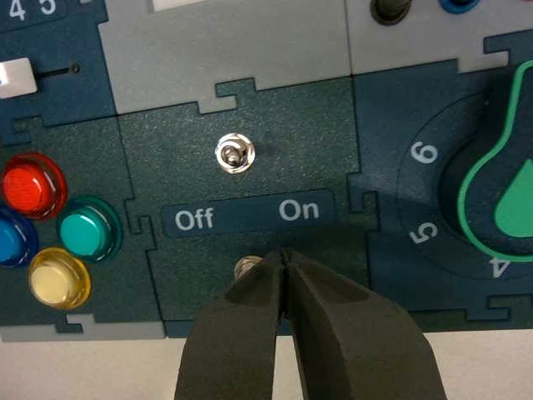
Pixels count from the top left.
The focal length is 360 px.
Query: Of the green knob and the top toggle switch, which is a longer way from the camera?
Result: top toggle switch
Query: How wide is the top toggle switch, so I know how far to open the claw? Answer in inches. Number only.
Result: 0.7
